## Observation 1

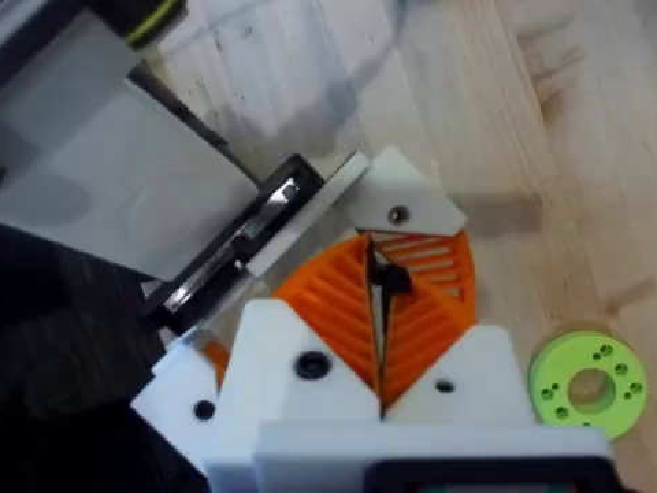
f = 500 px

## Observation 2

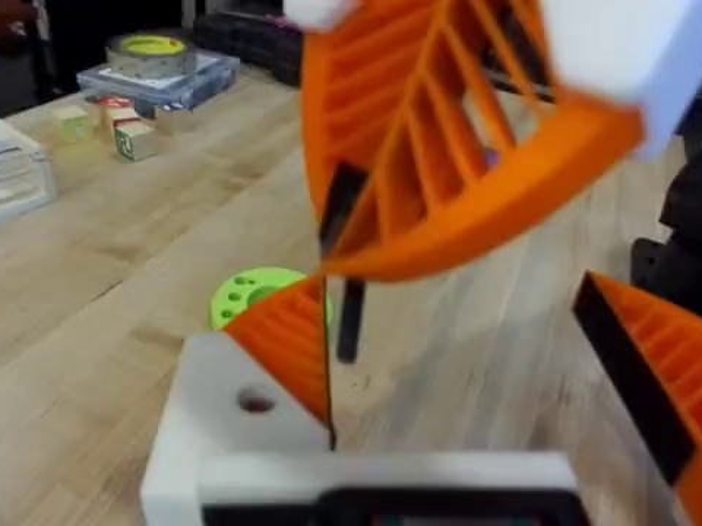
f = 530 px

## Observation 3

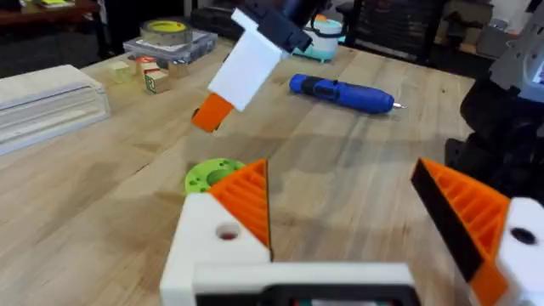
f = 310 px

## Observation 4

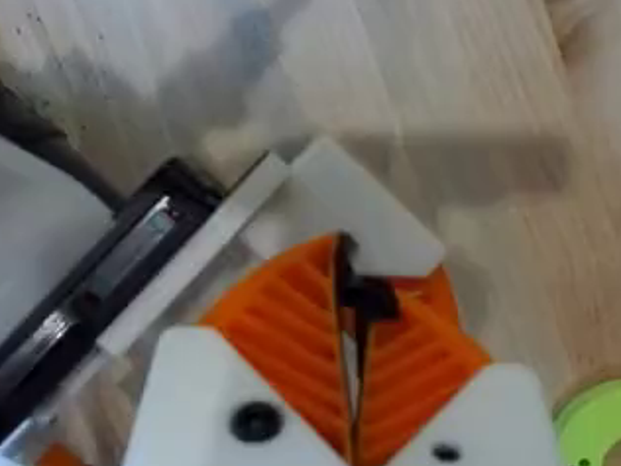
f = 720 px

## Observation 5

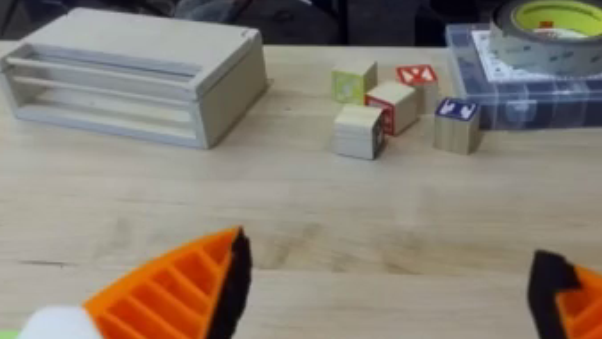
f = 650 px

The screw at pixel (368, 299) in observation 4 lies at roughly 178 millimetres from the camera.
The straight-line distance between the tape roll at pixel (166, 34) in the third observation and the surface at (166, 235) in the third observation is 491 millimetres.
